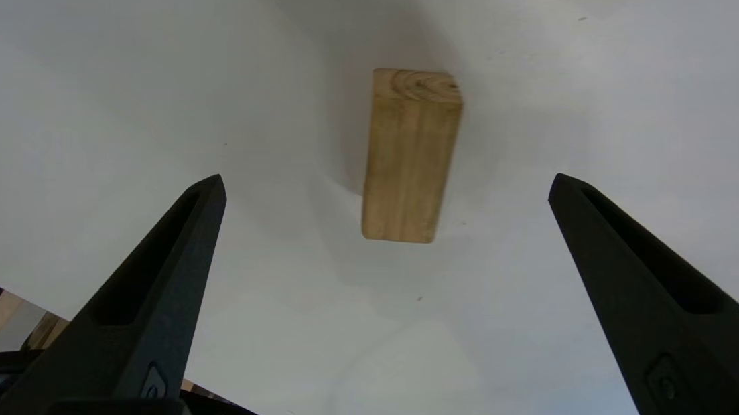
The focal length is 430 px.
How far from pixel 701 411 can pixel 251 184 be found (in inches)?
6.56

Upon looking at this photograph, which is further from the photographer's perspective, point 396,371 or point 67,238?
point 396,371

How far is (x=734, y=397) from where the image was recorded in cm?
6.4

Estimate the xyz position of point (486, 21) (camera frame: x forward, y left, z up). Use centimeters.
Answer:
(15.3, -4.1, 6.6)

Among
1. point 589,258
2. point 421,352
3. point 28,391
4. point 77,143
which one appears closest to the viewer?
point 28,391

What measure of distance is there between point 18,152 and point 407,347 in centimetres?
22.0

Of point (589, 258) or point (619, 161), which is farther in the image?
point (619, 161)

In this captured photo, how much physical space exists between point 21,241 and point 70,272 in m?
0.03

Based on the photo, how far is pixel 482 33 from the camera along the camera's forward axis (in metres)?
0.16

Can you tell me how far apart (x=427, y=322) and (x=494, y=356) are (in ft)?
0.18

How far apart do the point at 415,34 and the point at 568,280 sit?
6.07 inches

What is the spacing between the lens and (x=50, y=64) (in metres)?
0.16

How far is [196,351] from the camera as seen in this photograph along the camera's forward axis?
262mm

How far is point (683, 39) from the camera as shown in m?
0.16

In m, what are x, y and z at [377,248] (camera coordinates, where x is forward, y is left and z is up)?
(0.215, -0.004, -0.021)

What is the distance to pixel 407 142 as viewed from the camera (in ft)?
0.48

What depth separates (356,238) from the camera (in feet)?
0.69

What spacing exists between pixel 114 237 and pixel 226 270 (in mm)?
56

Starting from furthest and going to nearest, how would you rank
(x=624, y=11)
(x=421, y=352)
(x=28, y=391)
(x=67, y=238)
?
(x=421, y=352), (x=67, y=238), (x=624, y=11), (x=28, y=391)

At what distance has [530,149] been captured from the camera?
184mm

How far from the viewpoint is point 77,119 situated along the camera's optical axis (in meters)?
0.17

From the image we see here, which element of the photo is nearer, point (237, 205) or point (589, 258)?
point (589, 258)

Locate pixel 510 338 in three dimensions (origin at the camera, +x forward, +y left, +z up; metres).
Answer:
(0.258, -0.084, -0.078)
